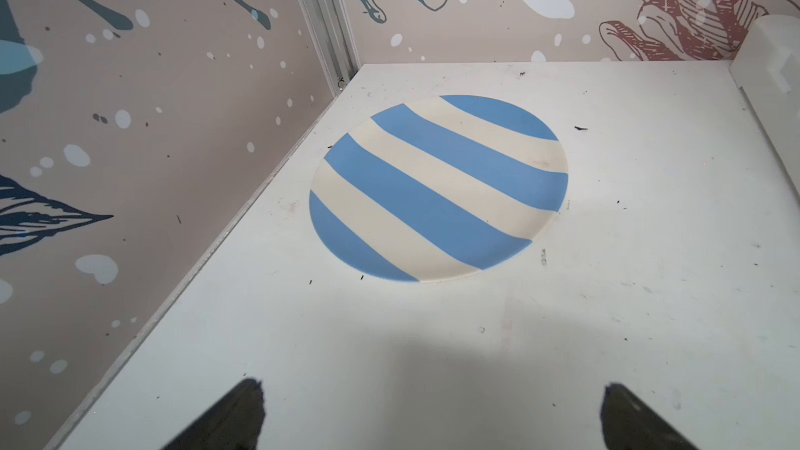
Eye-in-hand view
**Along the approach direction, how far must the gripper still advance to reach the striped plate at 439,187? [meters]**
0.178

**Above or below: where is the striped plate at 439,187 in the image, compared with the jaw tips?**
above

